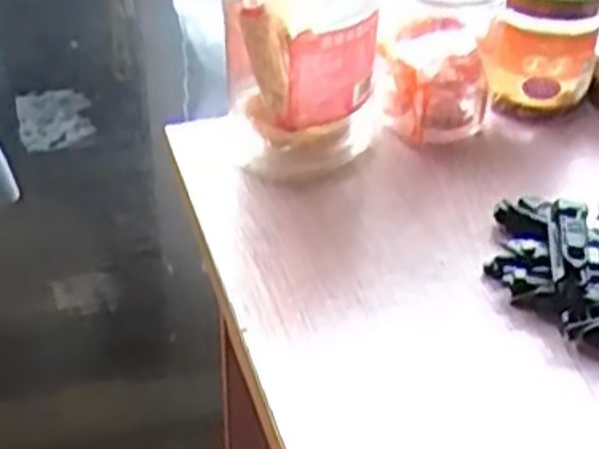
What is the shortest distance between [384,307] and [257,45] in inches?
7.20

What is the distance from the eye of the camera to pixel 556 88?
0.682 meters

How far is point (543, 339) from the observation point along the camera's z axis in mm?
532

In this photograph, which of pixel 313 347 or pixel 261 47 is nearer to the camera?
pixel 313 347

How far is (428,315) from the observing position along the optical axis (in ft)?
1.811

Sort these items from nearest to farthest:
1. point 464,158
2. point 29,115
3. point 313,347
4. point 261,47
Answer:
point 313,347, point 261,47, point 464,158, point 29,115

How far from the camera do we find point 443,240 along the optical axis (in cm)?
59.6

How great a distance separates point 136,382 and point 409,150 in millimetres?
933

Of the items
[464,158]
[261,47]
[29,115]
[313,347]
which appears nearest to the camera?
[313,347]

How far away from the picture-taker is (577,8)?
663 millimetres

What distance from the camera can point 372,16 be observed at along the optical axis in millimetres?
605

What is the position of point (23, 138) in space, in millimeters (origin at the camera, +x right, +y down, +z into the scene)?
(-385, -120, 1330)

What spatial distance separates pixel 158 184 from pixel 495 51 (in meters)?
0.459

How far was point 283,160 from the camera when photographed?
2.096 ft

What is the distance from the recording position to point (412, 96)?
0.659m

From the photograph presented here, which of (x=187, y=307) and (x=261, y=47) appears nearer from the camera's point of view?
(x=261, y=47)

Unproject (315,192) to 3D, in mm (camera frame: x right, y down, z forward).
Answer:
(11, -21, 642)

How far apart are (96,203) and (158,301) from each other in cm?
25.5

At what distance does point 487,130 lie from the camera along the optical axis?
694 millimetres

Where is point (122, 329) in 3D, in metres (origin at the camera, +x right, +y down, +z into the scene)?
(-0.260, 0.154, 1.401)

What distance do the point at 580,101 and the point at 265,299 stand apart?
30.7cm

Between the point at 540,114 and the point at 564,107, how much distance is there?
1.8 cm

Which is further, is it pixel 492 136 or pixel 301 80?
pixel 492 136
